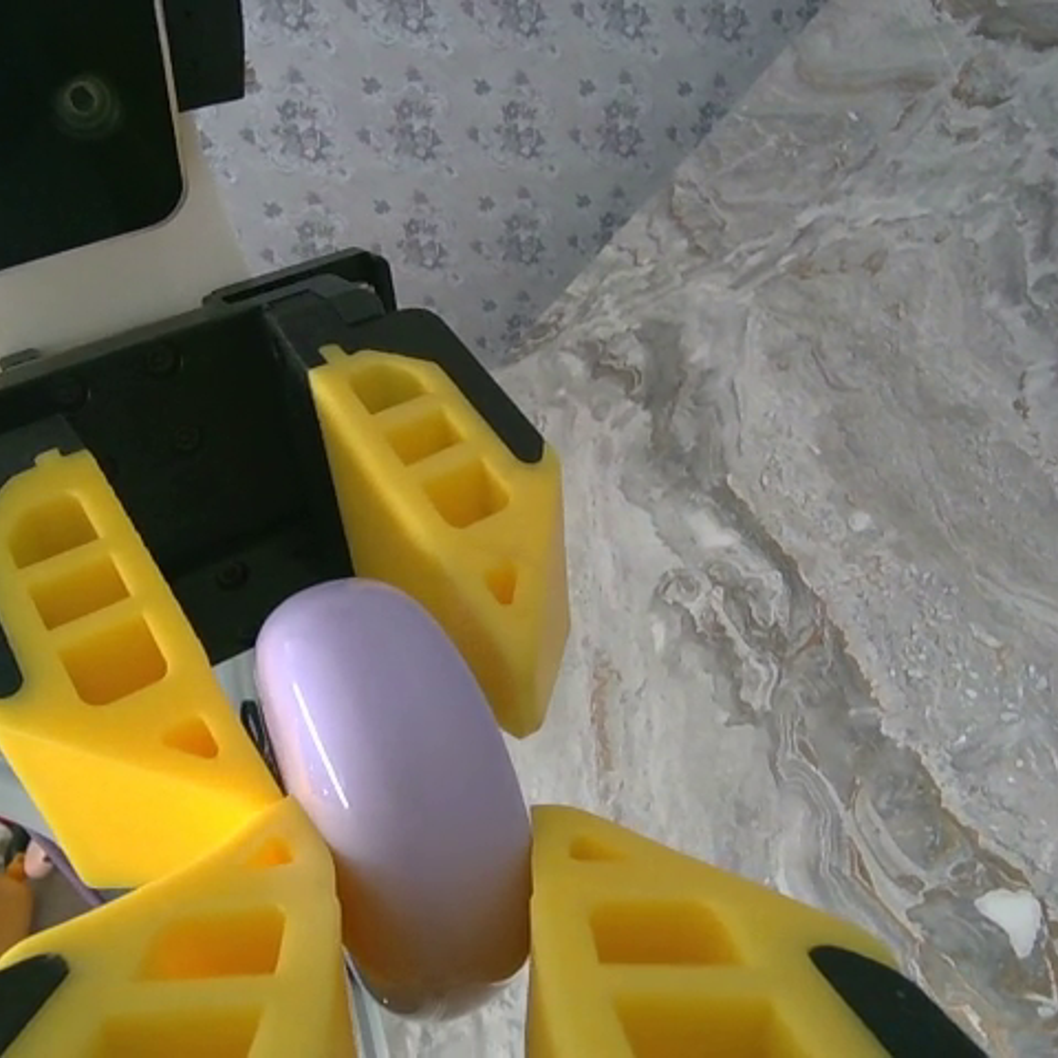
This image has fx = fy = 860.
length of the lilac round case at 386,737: 4.4 cm
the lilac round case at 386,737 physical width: 1.9 cm
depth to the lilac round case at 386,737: 8.0 cm
